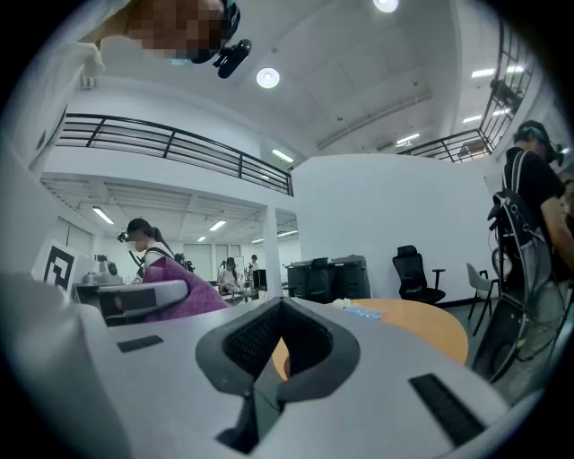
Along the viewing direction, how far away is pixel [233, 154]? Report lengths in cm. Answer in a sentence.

From the viewpoint of this photo, pixel [233, 154] is 271 centimeters away.

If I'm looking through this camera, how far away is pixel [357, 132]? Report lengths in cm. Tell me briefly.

From the lens, pixel [357, 132] is about 454 centimeters away.

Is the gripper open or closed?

The gripper is open.

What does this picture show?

It shows a fisheye view from a gripper inside a large white room with several people, a round wooden-topped table and some chairs.

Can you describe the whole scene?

A wide-angle camera looks past a gripper into a bright, white-walled room with a railed upper level and ceiling lights. A round wooden-topped table, a black office chair and a grey chair stand near a white wall. Several people are around the room, including one on the right wearing a black shirt, headgear and a backpack-like device.

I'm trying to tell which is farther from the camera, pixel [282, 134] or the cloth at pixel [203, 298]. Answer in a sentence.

Between pixel [282, 134] and the cloth at pixel [203, 298], the object deeper in the scene is pixel [282, 134].

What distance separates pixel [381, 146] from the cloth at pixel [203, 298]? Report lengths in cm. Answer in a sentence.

The cloth at pixel [203, 298] lies at a distance from pixel [381, 146] of about 794 centimeters.

